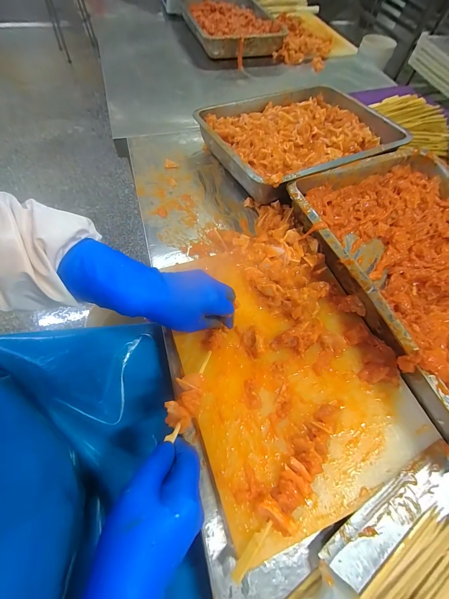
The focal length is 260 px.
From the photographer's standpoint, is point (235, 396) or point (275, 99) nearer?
point (235, 396)

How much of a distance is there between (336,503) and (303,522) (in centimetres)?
4.2

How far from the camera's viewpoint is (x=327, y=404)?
332mm

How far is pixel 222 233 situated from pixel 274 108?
0.350 meters

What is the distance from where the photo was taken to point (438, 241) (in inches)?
18.95

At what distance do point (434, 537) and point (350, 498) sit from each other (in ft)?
0.322

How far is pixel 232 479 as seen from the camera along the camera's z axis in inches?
11.23

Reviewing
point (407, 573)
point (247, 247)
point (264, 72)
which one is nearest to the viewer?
point (407, 573)

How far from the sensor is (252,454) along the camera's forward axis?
0.300m

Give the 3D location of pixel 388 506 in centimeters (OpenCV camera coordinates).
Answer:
(18.0, 22.7, 28.3)

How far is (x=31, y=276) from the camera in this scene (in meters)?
0.256

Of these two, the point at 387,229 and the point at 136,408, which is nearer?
the point at 136,408

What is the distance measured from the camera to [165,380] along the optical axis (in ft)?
1.293

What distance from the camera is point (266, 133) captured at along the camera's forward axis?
0.553 meters

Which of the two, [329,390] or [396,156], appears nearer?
[329,390]

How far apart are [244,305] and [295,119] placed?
46.3 centimetres

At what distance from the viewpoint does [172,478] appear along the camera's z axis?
22.0 centimetres

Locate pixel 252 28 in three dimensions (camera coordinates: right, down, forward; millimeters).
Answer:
(95, -907, 865)

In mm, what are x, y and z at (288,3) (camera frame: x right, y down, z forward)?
(289, -1343, 1171)

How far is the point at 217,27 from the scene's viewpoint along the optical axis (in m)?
0.831

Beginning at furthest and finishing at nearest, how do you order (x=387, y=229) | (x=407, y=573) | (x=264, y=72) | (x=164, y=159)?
(x=264, y=72) > (x=164, y=159) > (x=387, y=229) > (x=407, y=573)

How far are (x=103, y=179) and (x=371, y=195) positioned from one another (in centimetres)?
193.6

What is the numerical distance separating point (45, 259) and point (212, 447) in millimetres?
273
